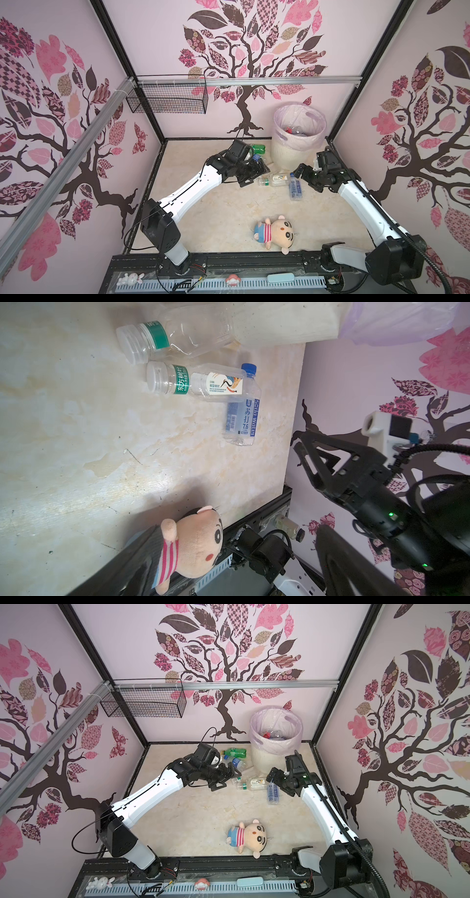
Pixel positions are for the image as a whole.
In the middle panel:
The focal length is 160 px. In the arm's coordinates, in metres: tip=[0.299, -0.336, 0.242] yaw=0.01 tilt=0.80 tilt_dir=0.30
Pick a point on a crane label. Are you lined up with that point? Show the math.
Crane label: pixel (225, 384)
Spot straight below the gripper: (129, 448)
Gap right in the picture ≈ 0.139 m
Gap up in the picture ≈ 0.090 m
Picture right, in the arm's axes = (cos(yaw), sin(yaw)) = (cos(0.01), sin(0.01)) = (1.000, 0.010)
Picture up, in the arm's axes = (-sin(yaw), cos(yaw)) = (-0.010, 1.000)
Move = gap right × picture right + gap up × picture up = 0.139 × (1.000, 0.010) + 0.090 × (-0.010, 1.000) = (0.138, 0.091) m
New position = tip + move = (0.299, -0.336) + (0.138, 0.091) = (0.437, -0.245) m
Length of the move = √(0.138² + 0.091²) = 0.165 m
Lined up (within 0.02 m)? 0.165 ≥ 0.02, so no
